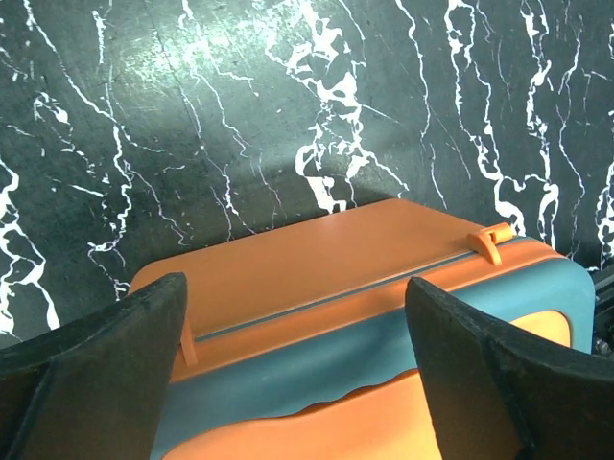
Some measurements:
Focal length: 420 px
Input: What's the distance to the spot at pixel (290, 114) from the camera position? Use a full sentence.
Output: The z-distance from the camera to the spot at pixel (290, 114) is 27.3 centimeters.
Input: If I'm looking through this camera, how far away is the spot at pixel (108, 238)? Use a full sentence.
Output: The camera's distance to the spot at pixel (108, 238) comes out to 25.8 centimeters.
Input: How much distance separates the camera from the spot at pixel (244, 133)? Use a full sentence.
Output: Measured from the camera, the spot at pixel (244, 133) is 26.7 centimeters away.
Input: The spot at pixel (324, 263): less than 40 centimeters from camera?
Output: yes
